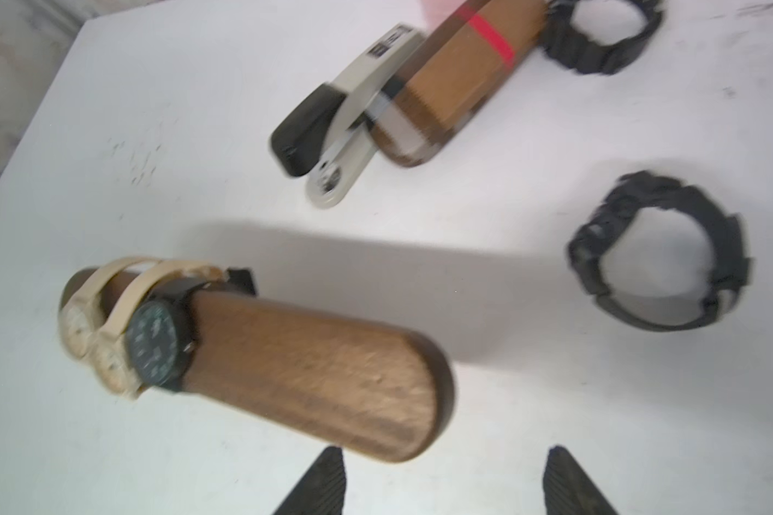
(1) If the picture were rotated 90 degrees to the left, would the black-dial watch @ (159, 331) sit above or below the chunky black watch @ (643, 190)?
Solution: below
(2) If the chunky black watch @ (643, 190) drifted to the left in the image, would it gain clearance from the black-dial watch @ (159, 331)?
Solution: no
